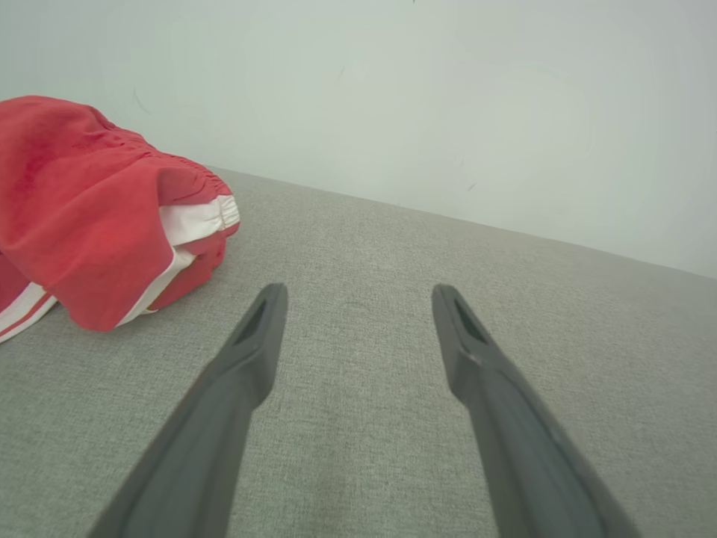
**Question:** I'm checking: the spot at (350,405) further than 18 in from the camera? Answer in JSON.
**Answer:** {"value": false}

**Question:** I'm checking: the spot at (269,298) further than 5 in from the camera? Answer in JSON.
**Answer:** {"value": false}

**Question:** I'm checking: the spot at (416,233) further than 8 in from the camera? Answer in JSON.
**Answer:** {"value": true}

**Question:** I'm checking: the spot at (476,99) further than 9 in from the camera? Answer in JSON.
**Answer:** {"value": true}

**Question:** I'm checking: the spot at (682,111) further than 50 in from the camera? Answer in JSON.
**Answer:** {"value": false}

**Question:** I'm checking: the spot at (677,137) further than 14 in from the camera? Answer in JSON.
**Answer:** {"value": true}

